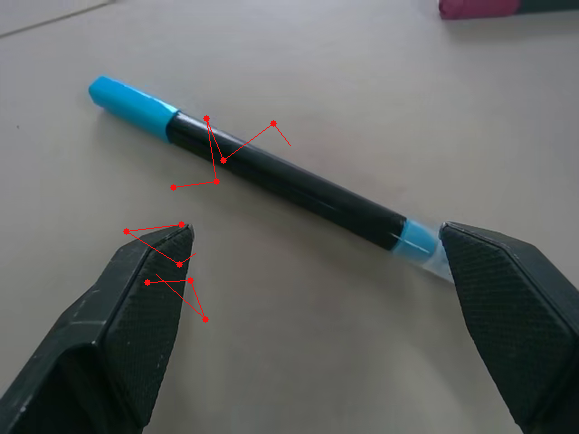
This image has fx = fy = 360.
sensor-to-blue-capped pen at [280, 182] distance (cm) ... 11.2
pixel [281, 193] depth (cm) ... 11.4
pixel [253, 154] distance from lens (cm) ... 11.5
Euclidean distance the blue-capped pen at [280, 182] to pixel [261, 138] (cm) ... 2.1
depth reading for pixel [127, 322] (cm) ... 6.1
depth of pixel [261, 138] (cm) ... 12.4
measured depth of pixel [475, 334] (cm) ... 7.9
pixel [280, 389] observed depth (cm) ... 9.2
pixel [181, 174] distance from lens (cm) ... 12.0
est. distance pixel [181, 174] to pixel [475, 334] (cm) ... 9.7
